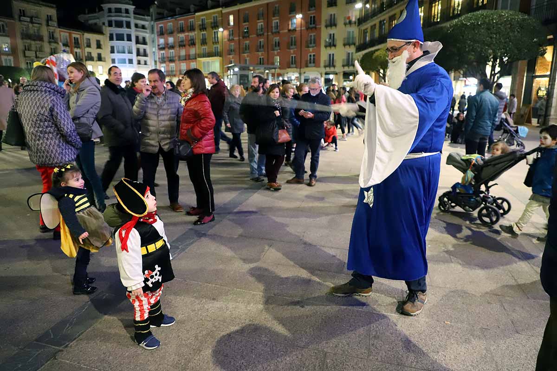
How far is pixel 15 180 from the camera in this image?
7.26 meters

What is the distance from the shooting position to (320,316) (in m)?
2.95

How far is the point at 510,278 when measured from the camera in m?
3.58

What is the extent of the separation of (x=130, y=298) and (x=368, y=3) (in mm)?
46211

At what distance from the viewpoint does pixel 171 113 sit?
5191 mm

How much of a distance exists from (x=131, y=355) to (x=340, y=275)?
6.27 ft

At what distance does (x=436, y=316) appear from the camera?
9.70 feet

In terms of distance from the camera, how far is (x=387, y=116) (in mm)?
2502

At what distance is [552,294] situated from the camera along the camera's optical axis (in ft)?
5.47

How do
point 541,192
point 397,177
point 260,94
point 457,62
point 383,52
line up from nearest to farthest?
point 397,177
point 541,192
point 260,94
point 457,62
point 383,52

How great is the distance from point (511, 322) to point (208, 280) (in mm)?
2440

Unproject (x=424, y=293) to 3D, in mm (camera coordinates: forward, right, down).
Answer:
(3068, 1157, 859)

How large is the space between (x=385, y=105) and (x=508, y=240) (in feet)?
10.1

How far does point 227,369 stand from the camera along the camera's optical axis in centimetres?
235

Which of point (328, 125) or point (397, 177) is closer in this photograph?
point (397, 177)

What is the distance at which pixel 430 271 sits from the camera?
147 inches

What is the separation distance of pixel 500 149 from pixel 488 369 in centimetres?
365

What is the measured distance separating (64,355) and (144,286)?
2.15 feet

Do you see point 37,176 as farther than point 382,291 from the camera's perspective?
Yes

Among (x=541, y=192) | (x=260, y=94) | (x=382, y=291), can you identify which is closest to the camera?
(x=382, y=291)

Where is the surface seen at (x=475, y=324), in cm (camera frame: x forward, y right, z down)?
(284, 144, 102)

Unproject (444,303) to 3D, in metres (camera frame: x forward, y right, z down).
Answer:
(3.13, 1.34, 0.96)

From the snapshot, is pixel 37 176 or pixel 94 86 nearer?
pixel 94 86
